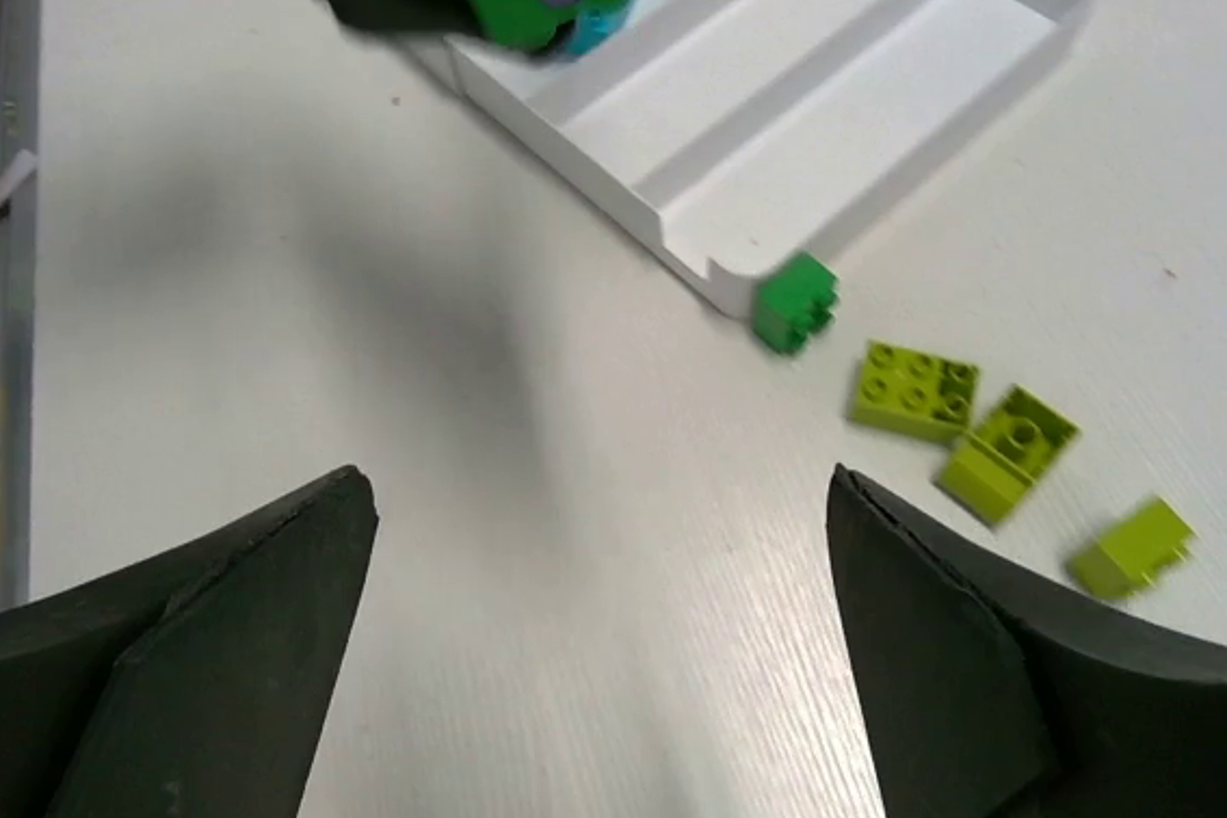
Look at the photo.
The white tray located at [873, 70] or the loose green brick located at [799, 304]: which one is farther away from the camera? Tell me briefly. The white tray, it's more distant.
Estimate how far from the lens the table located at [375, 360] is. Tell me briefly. 403 millimetres.
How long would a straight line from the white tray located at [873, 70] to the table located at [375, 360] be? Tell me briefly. The distance is about 302 millimetres.
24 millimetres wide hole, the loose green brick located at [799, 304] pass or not No.
